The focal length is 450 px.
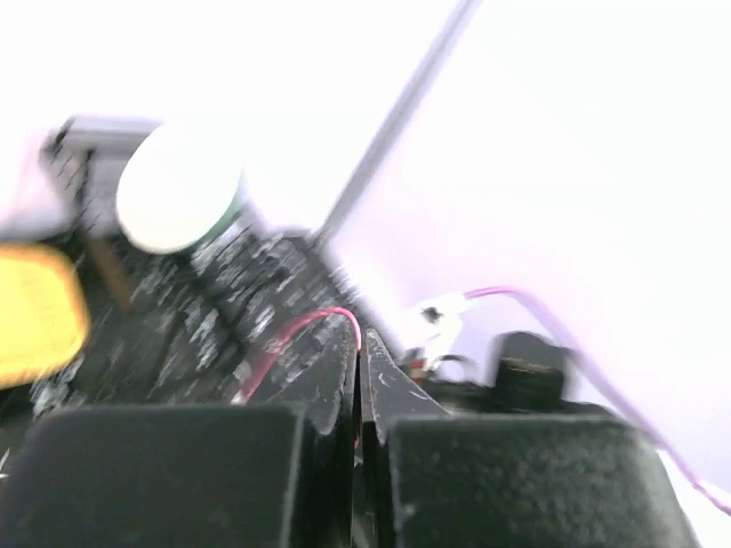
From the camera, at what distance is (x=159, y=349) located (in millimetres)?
682

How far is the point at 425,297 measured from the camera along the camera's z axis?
97.2cm

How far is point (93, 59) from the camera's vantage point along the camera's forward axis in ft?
1.706

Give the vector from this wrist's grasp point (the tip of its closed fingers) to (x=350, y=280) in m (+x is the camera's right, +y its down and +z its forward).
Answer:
(-0.037, -0.015, 0.878)

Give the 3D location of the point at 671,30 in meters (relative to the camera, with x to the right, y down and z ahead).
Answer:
(0.429, -0.350, 0.621)

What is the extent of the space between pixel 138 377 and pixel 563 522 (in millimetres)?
709

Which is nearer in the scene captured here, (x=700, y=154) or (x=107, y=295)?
(x=700, y=154)

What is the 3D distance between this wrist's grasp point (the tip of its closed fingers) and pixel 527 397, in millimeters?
285

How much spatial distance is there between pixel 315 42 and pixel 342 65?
0.078m

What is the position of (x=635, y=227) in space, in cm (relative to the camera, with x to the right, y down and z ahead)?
(41.7, -7.8, 68.6)

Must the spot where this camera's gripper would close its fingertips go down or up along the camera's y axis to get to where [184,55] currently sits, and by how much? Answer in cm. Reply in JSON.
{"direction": "up", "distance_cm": 31.2}

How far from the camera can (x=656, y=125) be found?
2.128 feet

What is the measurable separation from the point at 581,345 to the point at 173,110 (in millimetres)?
753

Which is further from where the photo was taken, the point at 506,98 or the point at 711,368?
the point at 506,98

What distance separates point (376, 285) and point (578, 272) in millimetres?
457

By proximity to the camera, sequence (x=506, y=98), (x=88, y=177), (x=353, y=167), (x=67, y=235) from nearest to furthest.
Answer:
(x=88, y=177)
(x=67, y=235)
(x=506, y=98)
(x=353, y=167)

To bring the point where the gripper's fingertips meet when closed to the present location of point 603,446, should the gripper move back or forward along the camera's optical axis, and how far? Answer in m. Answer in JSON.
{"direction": "back", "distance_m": 0.116}

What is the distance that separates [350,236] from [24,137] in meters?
0.671

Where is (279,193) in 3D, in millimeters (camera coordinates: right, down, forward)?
(-183, -177, 929)

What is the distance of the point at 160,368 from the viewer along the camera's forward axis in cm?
66.4

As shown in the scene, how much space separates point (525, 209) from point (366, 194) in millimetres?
382

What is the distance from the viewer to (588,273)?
0.741 metres

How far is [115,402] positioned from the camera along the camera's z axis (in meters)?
0.581

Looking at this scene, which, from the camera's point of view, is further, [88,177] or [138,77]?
[88,177]

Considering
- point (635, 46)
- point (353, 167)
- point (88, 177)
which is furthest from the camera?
point (353, 167)

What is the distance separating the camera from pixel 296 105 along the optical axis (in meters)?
0.766

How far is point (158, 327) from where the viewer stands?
706 mm
